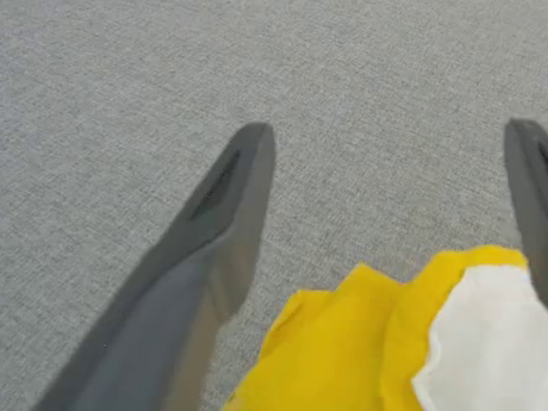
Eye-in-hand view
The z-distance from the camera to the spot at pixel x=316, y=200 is 0.22 meters.
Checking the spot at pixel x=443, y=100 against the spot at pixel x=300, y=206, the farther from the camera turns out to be the spot at pixel x=443, y=100.
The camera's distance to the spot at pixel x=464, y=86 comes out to 0.27 meters.
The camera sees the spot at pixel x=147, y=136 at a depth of 0.25 meters.
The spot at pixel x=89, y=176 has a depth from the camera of 0.24 meters.
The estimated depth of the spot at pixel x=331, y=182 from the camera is 0.23 meters.
